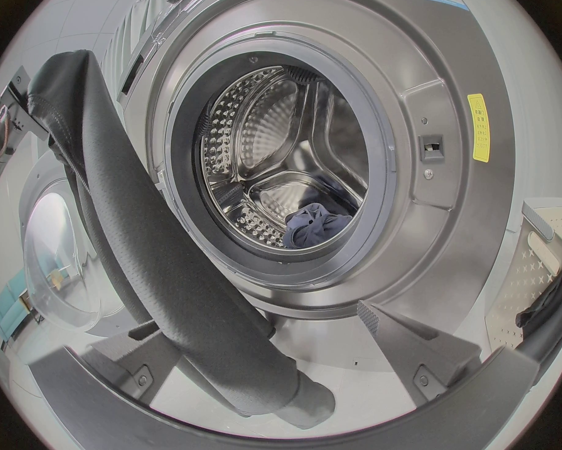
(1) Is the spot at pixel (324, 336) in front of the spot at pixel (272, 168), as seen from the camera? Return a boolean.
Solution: true
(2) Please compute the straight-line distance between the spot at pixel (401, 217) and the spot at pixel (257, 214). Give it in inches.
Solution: 18.2
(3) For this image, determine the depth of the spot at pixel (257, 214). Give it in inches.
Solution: 21.5
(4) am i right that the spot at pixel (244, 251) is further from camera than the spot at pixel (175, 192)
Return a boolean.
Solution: true
